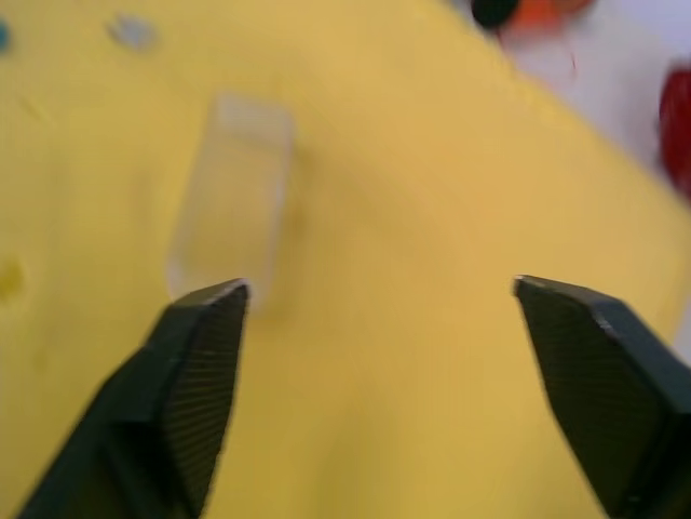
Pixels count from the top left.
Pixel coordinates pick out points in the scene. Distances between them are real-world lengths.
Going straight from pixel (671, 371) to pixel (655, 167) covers 0.35m.
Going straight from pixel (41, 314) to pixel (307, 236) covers 0.10m.
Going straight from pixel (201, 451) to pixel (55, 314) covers 0.11m.
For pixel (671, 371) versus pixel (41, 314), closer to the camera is pixel (671, 371).
